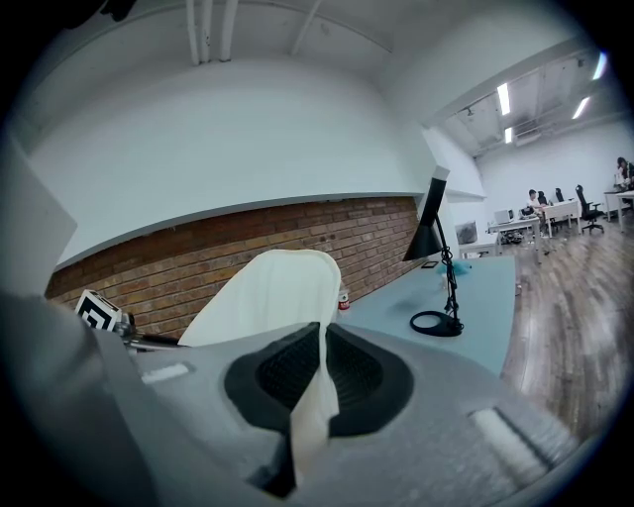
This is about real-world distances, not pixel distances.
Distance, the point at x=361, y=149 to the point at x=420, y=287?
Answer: 40.5in
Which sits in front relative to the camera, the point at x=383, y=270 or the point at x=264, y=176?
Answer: The point at x=264, y=176
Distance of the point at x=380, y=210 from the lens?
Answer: 44.5in
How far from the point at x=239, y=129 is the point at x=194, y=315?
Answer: 38.6in
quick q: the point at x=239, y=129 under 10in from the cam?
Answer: No
